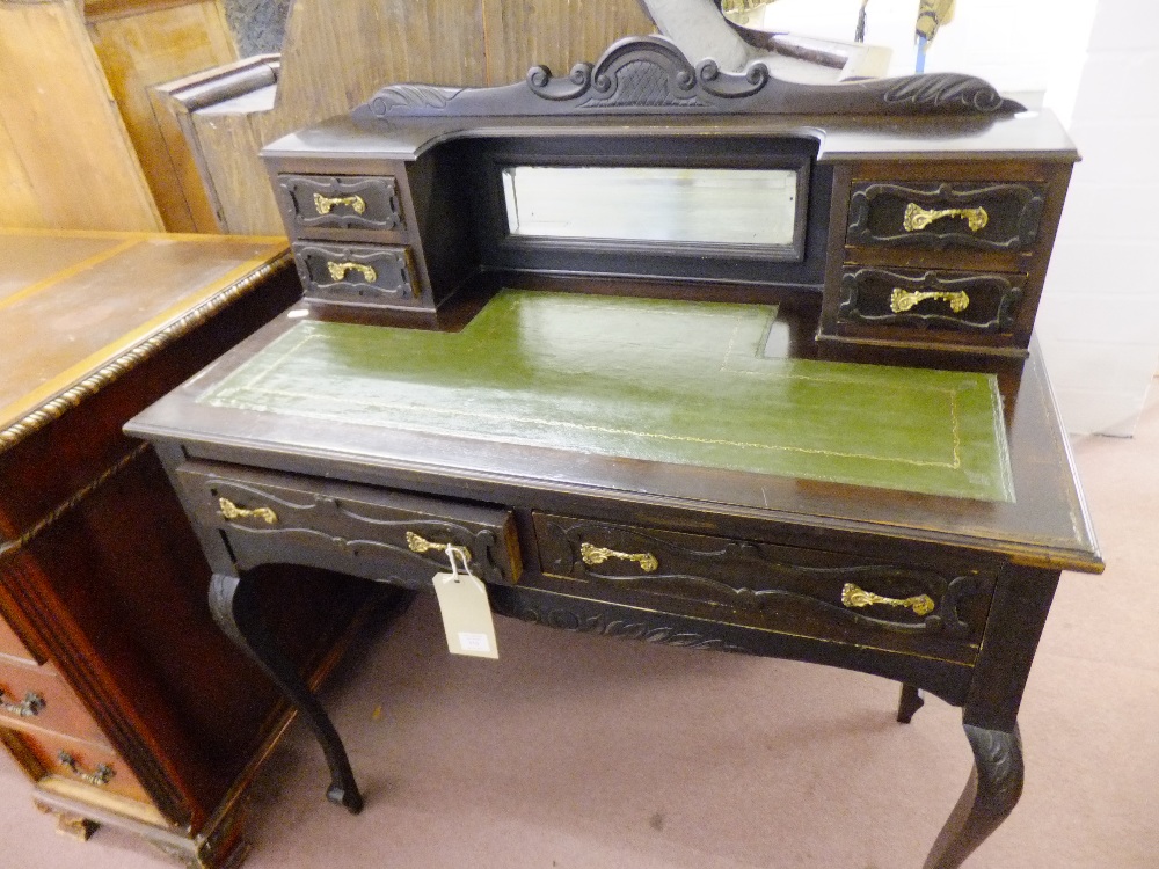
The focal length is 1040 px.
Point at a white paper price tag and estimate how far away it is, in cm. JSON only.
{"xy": [465, 612], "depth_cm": 117.7}
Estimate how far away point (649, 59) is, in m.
1.235
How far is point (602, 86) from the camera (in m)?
1.262
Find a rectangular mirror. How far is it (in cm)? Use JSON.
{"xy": [653, 205], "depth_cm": 135.4}
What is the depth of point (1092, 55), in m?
1.808
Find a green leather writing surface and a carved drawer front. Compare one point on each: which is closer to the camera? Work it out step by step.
Green leather writing surface: at (644, 394), depth ~ 114.5 cm
Carved drawer front: at (778, 586), depth ~ 103.8 cm
Compare the depths: 103.8 < 114.5
Closer to the camera: carved drawer front
